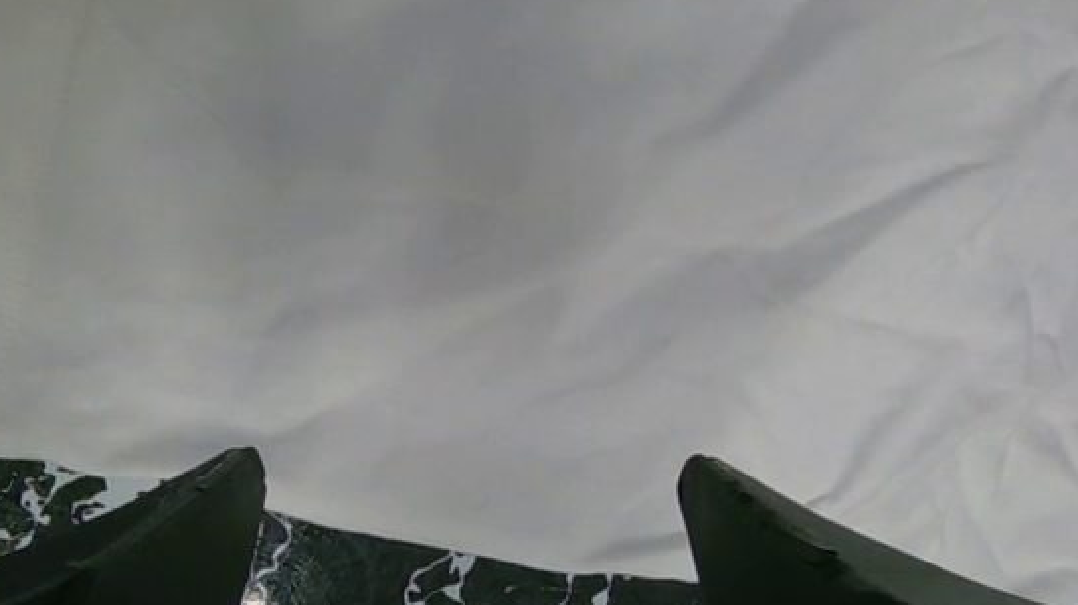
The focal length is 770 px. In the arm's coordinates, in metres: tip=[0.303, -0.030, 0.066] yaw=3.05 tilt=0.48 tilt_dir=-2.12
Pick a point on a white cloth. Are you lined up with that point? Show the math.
White cloth: pixel (487, 206)
Where the gripper would land: (427, 358)
Error right in the picture ≈ 0.015 m
Error up in the picture ≈ 0.038 m
Picture right, in the arm's axes = (cos(yaw), sin(yaw)) = (cos(3.05), sin(3.05)) = (-0.996, 0.091)
Picture up, in the arm's axes = (-sin(yaw), cos(yaw)) = (-0.091, -0.996)
Move = error right × picture right + error up × picture up = 0.015 × (-0.996, 0.091) + 0.038 × (-0.091, -0.996) = (-0.018, -0.036) m
Goal = tip + move = (0.303, -0.030) + (-0.018, -0.036) = (0.285, -0.066) m
Length of the move = √((-0.018)² + (-0.036)²) = 0.040 m
Lined up (within 0.02 m)? 0.040 ≥ 0.02, so no
